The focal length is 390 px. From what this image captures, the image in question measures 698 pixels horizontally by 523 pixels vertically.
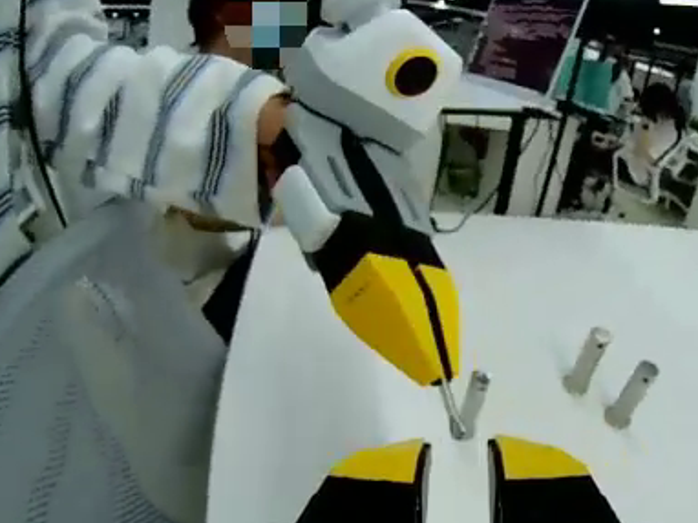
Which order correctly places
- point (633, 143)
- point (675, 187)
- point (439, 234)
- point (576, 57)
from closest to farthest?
1. point (439, 234)
2. point (576, 57)
3. point (633, 143)
4. point (675, 187)

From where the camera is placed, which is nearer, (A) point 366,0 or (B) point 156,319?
(A) point 366,0

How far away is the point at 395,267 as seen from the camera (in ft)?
0.448

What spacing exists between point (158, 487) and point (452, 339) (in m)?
0.234

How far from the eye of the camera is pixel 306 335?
35.6 cm

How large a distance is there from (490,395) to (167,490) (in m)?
0.266

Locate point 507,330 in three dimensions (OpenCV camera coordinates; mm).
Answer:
(156, 69, 360)

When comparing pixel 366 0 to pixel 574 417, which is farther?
pixel 574 417

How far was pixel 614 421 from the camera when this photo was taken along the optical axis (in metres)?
0.245

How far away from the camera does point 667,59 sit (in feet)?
12.177

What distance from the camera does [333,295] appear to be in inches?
5.57

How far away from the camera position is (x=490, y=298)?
15.91 inches

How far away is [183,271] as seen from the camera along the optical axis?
0.776 meters

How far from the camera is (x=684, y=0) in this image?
2.597m

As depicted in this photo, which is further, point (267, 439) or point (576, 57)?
point (576, 57)

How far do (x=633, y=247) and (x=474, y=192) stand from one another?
6.908 feet

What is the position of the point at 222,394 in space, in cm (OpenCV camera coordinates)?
(-10.8, 10.4, 29.3)

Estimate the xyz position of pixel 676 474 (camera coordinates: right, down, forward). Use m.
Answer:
(0.246, 0.174, 0.189)

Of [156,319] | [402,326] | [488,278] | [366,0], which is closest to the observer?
[402,326]

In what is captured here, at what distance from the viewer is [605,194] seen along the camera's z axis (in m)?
2.168

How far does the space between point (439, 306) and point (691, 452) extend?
29.1cm

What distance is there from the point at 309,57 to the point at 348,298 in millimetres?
112

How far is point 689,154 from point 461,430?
3886 millimetres
